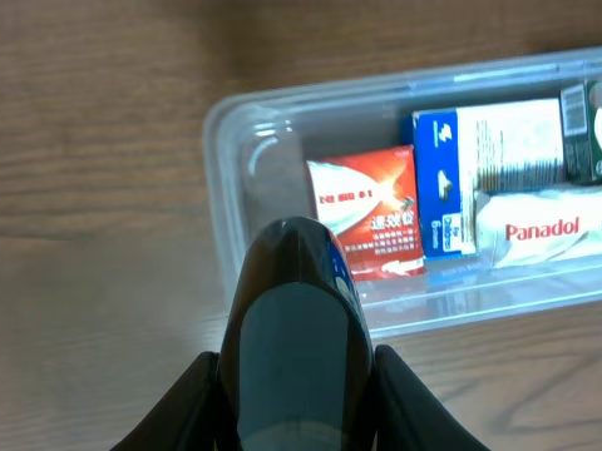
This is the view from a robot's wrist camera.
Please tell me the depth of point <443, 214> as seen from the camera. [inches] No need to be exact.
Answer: It's 11 in away.
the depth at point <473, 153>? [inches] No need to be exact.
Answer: Its depth is about 11 in.
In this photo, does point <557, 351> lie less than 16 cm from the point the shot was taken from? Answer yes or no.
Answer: no
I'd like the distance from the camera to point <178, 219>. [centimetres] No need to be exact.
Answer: The camera is 30 cm from point <178, 219>.
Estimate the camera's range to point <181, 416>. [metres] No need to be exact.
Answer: The camera is 0.06 m from point <181, 416>.
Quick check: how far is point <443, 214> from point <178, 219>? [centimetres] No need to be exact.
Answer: Around 19 cm, point to point.
